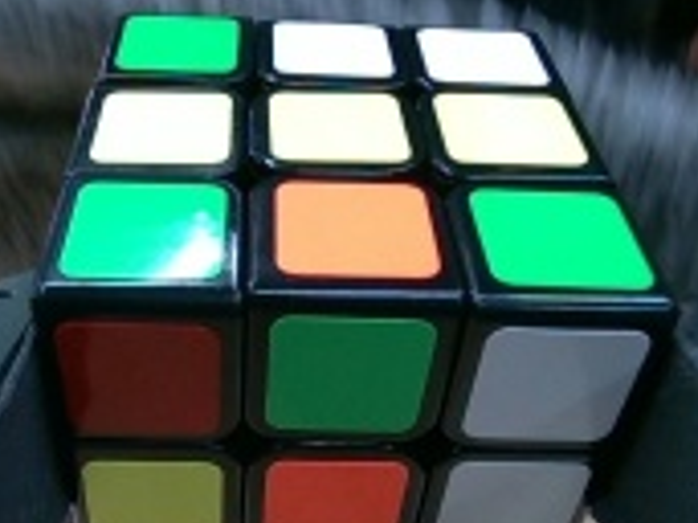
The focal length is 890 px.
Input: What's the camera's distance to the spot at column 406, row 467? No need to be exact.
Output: roughly 9 centimetres
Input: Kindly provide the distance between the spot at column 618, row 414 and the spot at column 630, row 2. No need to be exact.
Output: roughly 9 centimetres
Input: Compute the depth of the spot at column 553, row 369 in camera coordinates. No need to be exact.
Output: roughly 8 centimetres
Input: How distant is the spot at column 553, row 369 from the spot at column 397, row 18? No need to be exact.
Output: roughly 8 centimetres
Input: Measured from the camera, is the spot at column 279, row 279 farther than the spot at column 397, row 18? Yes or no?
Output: no
